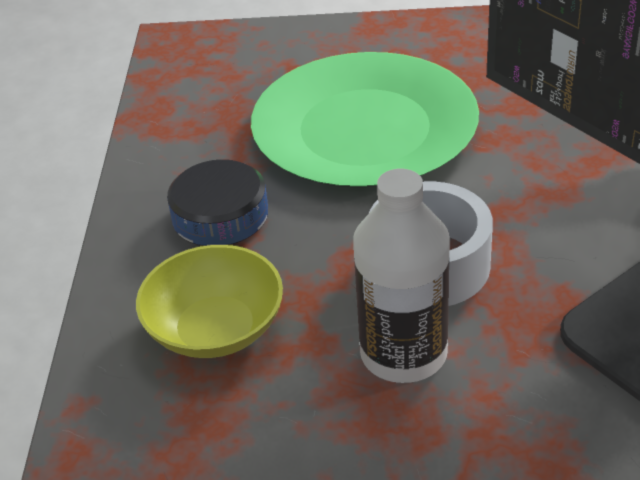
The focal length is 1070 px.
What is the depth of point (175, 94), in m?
1.096
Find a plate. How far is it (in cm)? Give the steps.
Location: (364, 117)
Endpoints: (251, 119), (478, 119)
Size in the image = 478 - 251 = 227 px
Real size ≈ 21.4 cm
Depth = focal length · real size / size in the image = 1070 · 21.4 / 227 = 100.9 cm
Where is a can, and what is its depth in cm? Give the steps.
Location: (218, 202)
Endpoints: (169, 208), (266, 196)
Size in the image = √((266 - 169)² + (208 - 196)²) = 98 px
Real size ≈ 8.3 cm
Depth = focal length · real size / size in the image = 1070 · 8.3 / 98 = 90.6 cm
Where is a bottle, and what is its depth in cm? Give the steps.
Location: (402, 282)
Endpoints: (355, 276), (448, 276)
Size in the image = 448 - 355 = 93 px
Real size ≈ 6.4 cm
Depth = focal length · real size / size in the image = 1070 · 6.4 / 93 = 73.6 cm
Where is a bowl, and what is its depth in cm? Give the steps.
Location: (209, 300)
Endpoints: (136, 301), (280, 301)
Size in the image = 280 - 136 = 144 px
Real size ≈ 11.1 cm
Depth = focal length · real size / size in the image = 1070 · 11.1 / 144 = 82.5 cm
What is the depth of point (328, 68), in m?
1.086
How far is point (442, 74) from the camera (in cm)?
106.0
